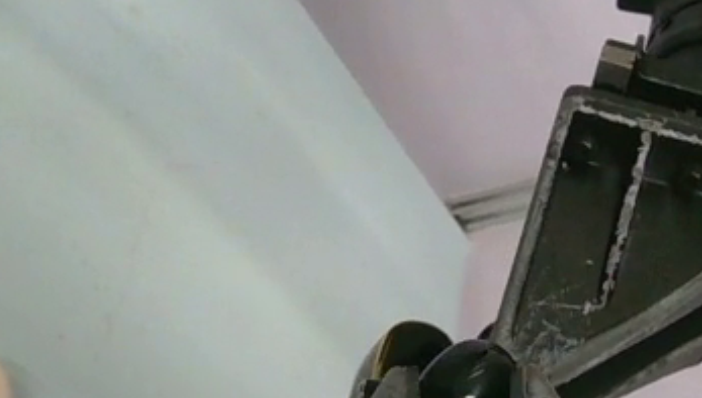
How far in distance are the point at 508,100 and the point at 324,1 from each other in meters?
0.205

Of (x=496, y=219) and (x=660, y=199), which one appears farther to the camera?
(x=496, y=219)

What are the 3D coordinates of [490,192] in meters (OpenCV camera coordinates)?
(0.161, -0.006, 0.986)

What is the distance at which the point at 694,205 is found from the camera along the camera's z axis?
219mm

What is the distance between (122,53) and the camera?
58.1 centimetres

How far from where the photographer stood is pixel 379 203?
2.698ft

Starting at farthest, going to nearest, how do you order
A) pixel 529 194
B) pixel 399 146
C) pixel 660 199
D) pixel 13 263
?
1. pixel 529 194
2. pixel 399 146
3. pixel 13 263
4. pixel 660 199

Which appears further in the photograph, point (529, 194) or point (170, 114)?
point (529, 194)

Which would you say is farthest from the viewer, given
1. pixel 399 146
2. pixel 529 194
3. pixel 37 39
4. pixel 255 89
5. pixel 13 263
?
pixel 529 194

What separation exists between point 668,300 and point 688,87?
0.061 meters

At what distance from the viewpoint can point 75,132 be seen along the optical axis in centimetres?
53.2

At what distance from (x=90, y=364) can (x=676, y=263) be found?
371 mm

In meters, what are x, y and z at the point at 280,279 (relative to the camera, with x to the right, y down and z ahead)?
(-0.051, 0.061, 0.661)

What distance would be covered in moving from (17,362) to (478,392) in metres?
0.378

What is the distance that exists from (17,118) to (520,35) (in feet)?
1.585

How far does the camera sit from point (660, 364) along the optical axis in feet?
0.745

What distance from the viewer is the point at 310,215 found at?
2.358ft

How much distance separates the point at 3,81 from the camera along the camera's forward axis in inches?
19.61

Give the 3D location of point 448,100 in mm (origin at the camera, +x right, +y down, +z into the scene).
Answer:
(102, -100, 902)

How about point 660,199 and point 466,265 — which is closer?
point 660,199

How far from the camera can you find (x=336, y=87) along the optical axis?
809 mm

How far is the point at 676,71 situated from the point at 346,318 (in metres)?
0.524

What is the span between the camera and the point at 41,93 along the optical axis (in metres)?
0.519
